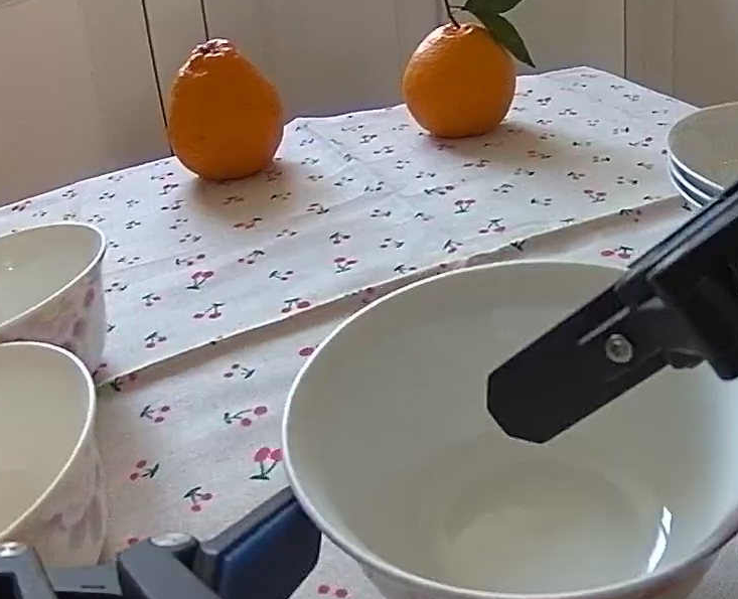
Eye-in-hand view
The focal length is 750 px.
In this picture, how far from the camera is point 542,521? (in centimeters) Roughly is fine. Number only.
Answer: 17
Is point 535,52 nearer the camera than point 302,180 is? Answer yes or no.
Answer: No.
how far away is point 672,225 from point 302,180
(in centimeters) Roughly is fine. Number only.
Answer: 24
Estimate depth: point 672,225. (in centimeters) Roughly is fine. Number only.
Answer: 37
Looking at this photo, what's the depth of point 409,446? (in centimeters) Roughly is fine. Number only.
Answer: 18
